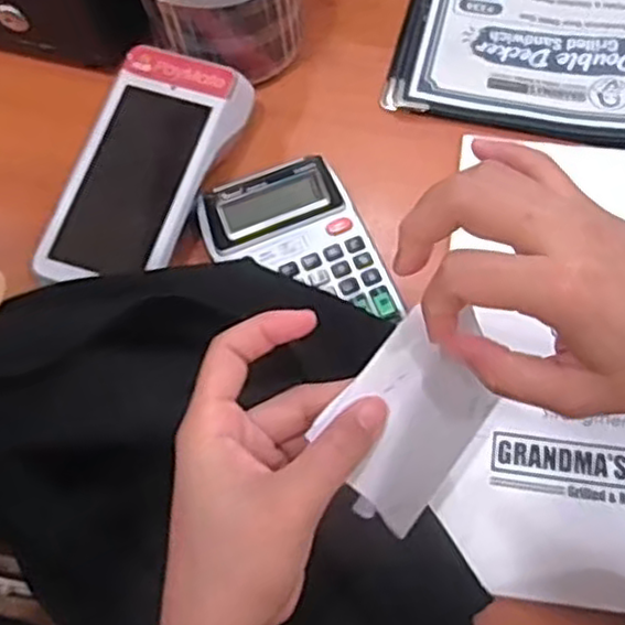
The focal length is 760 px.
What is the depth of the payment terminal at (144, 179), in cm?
48.3
